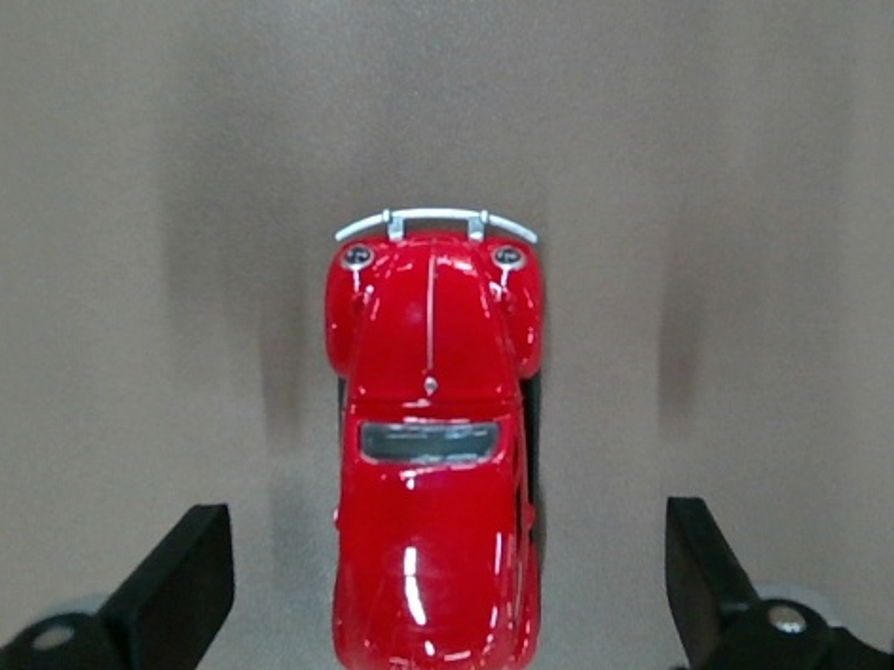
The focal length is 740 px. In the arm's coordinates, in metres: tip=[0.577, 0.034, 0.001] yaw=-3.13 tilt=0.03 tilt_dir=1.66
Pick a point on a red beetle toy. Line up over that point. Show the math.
Red beetle toy: pixel (433, 467)
Where the gripper would land: (453, 516)
Error right in the picture ≈ -0.002 m
Error up in the picture ≈ 0.021 m
Picture right, in the arm's axes = (cos(yaw), sin(yaw)) = (cos(-3.13), sin(-3.13)) = (-1.000, -0.012)
Picture up, in the arm's axes = (-sin(yaw), cos(yaw)) = (0.012, -1.000)
Move = error right × picture right + error up × picture up = -0.002 × (-1.000, -0.012) + 0.021 × (0.012, -1.000) = (0.002, -0.021) m
New position = tip + move = (0.577, 0.034) + (0.002, -0.021) = (0.579, 0.013) m
Length of the move = √(0.002² + (-0.021)²) = 0.021 m
Lined up before moving (within 0.02 m)? 0.021 ≥ 0.02, so no
